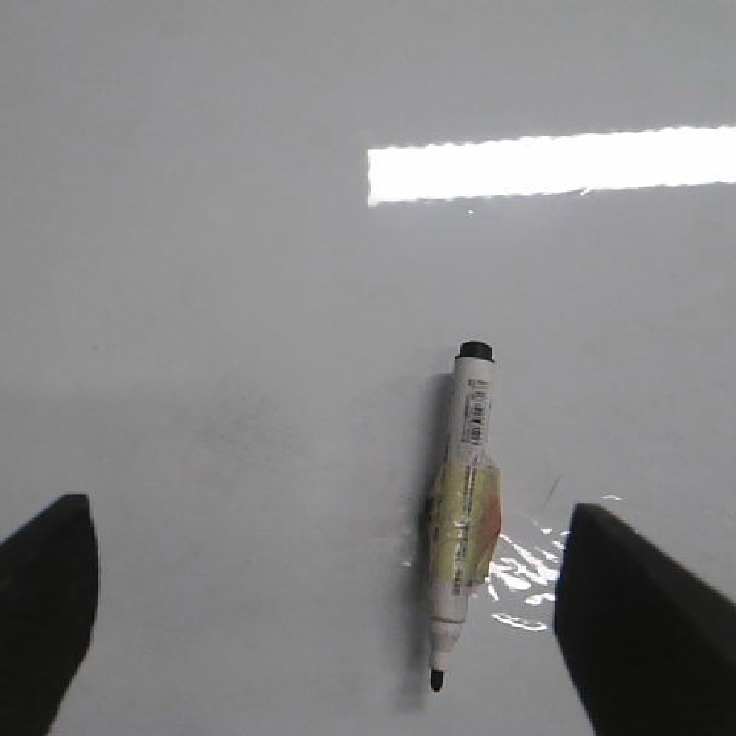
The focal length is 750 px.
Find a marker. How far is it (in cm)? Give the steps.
Location: (465, 509)
Opposite edges: (465, 342), (465, 620)
Span in the image = 620 - 342 = 278 px
True span ≈ 10.5 cm
Distance from the camera = focal length × true span / span in the image = 750 × 10.5 / 278 = 28.3 cm
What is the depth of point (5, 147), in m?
0.338
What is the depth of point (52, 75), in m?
0.346
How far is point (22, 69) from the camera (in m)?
0.346
